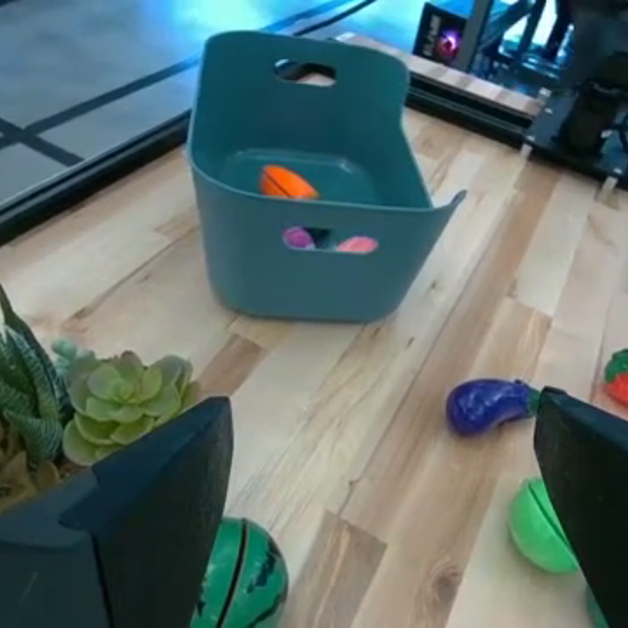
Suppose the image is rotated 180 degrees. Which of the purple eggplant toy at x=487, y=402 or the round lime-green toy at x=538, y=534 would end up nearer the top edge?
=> the round lime-green toy
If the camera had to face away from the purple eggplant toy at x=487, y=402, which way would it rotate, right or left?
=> left
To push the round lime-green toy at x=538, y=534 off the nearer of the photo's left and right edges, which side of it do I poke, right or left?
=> left
